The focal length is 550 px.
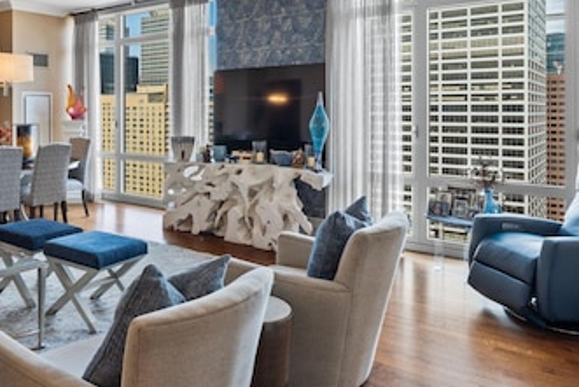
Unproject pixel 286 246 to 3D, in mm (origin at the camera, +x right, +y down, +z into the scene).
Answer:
(-39, 307, 3426)

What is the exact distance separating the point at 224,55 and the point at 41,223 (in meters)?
3.37

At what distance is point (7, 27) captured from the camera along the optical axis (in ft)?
23.0

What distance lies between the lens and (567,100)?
495cm

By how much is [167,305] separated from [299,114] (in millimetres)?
4416

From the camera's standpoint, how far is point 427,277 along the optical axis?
193 inches

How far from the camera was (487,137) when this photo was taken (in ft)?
17.4

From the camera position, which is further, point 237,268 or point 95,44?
point 95,44

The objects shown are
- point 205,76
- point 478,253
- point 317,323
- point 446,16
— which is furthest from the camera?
point 205,76

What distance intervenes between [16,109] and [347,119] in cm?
468

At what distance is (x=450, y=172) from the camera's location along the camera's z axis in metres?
5.49

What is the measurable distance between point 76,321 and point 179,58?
13.4ft

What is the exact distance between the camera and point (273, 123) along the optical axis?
5.93 metres

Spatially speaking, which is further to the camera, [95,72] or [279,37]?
[95,72]

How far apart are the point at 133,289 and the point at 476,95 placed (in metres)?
4.45

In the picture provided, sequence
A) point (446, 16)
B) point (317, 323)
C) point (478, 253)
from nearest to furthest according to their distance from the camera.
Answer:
point (317, 323)
point (478, 253)
point (446, 16)

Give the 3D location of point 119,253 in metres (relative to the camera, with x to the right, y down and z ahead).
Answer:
(-1.03, 0.36, 3.28)

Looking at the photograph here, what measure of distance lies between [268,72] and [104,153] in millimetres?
3346

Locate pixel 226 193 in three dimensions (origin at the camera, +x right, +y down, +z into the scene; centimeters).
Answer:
(-67, 0, 579)

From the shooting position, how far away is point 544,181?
16.8 feet

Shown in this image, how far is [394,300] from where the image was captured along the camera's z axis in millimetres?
4308

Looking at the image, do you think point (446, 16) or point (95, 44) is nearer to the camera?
point (446, 16)

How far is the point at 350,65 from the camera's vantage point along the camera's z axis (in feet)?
18.0
